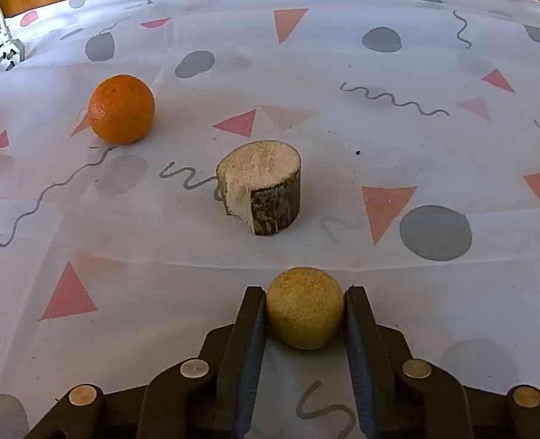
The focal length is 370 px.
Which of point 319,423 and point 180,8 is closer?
point 319,423

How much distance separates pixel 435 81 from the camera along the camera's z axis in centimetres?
21.1

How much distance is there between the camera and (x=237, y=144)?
188 millimetres

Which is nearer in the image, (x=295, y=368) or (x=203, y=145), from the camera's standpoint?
(x=295, y=368)

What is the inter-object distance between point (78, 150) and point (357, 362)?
0.615 ft

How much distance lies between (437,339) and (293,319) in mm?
49

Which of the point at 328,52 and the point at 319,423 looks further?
the point at 328,52

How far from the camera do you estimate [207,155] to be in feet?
0.603

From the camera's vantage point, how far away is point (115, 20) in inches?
13.33

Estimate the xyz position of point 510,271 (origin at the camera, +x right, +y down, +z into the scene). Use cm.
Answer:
(9.2, 2.1, 12.1)

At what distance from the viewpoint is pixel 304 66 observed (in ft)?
0.761

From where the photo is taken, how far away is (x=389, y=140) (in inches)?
7.00

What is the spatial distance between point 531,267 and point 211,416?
0.128 m

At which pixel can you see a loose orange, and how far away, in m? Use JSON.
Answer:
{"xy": [121, 108], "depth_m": 0.178}

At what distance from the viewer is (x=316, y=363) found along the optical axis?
4.33 inches

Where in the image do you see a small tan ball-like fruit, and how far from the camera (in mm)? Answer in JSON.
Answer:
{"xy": [305, 308], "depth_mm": 106}

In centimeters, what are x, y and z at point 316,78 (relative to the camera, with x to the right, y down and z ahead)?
(2.9, -8.9, 22.2)

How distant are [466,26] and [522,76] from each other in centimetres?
5.7

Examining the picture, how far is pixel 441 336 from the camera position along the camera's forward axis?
4.33 inches
